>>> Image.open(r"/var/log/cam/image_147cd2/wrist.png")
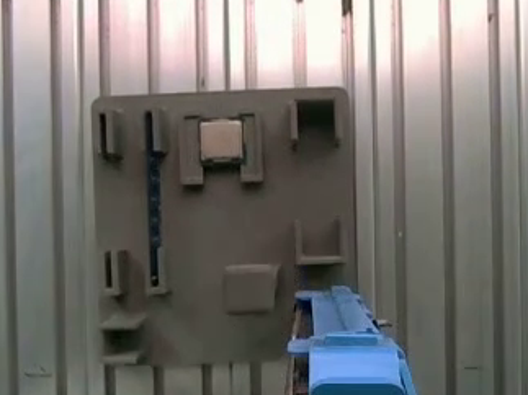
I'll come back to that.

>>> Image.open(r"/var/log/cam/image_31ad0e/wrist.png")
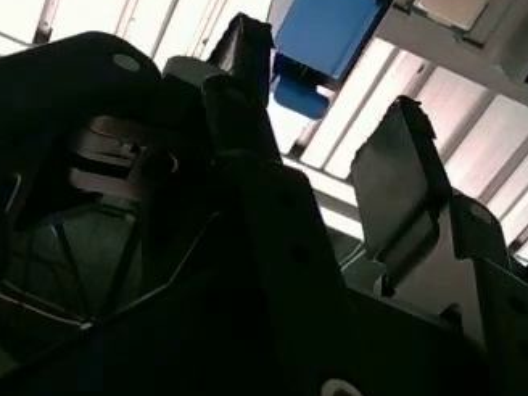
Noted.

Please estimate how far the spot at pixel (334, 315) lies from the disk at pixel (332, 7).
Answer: around 11.3 cm
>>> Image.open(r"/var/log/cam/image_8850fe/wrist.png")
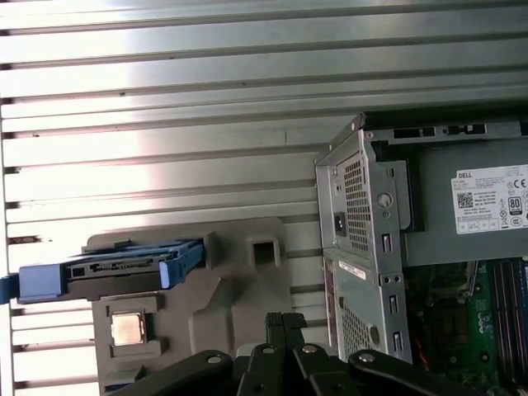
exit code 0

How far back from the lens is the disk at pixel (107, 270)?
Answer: around 21.4 cm
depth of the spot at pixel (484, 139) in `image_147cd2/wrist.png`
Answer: around 52.6 cm
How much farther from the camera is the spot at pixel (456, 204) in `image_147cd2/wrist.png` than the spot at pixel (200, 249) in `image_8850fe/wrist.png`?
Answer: 21.1 cm
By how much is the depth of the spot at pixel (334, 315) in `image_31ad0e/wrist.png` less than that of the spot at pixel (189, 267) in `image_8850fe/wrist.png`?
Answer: 18.5 cm
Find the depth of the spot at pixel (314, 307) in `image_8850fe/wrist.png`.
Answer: around 36.9 cm
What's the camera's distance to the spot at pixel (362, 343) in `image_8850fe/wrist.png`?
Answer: around 24.2 cm
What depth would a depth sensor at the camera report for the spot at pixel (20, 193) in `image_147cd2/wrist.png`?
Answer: around 54.5 cm
